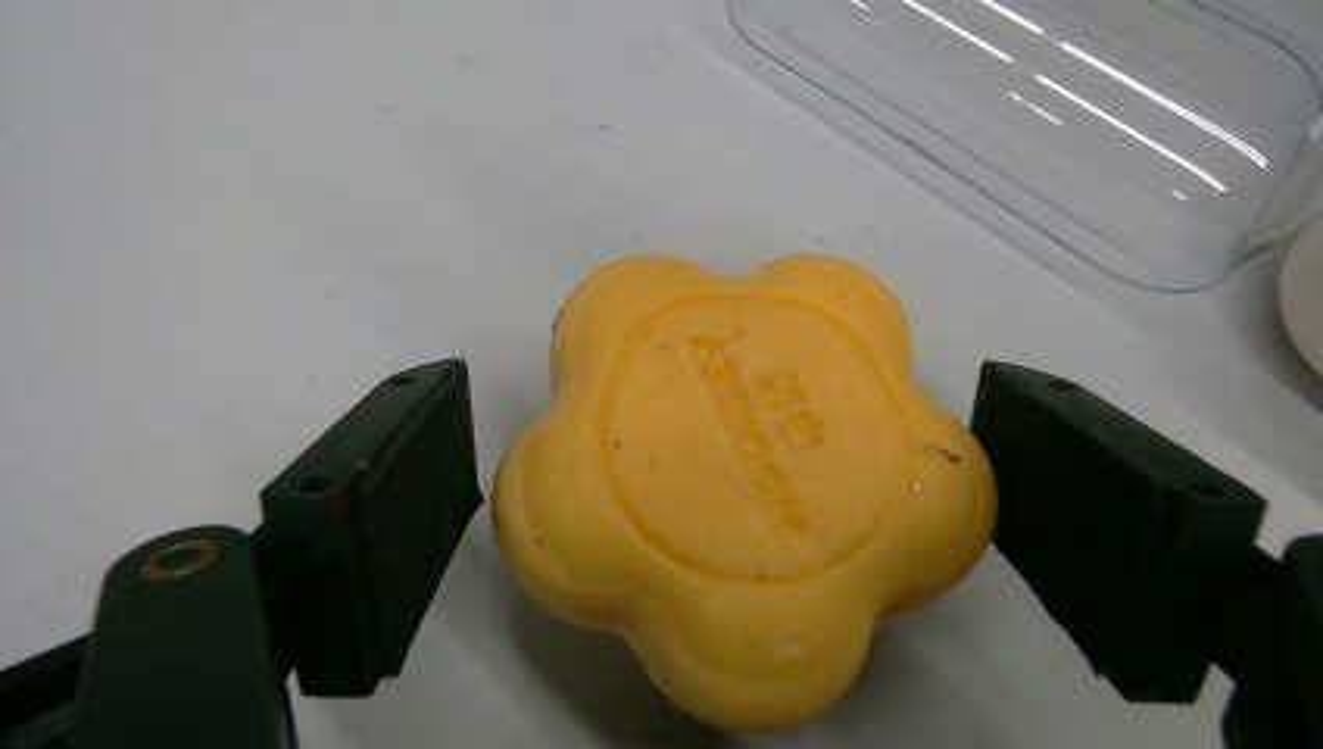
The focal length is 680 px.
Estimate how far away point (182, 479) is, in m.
0.110
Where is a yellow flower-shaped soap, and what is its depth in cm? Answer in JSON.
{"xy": [747, 497], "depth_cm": 7.8}
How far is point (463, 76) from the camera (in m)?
0.151
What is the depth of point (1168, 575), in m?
0.064
